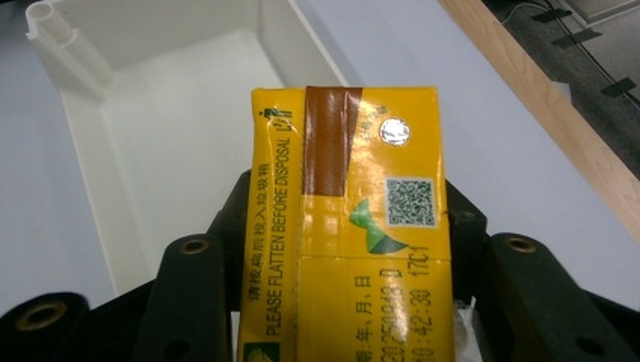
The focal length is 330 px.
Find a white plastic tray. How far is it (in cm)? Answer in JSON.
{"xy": [156, 64], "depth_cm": 32.9}
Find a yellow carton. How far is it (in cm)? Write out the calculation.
Location: (349, 302)
Opposite edges: (248, 224), (447, 224)
Size in pixels = 447 − 248 = 199 px
Actual size ≈ 4.5 cm
Distance = focal length × actual size / size in pixels = 330 × 4.5 / 199 = 7.5 cm
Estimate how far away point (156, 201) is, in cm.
27.8
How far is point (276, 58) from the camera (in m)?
0.34
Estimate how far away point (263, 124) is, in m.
0.08
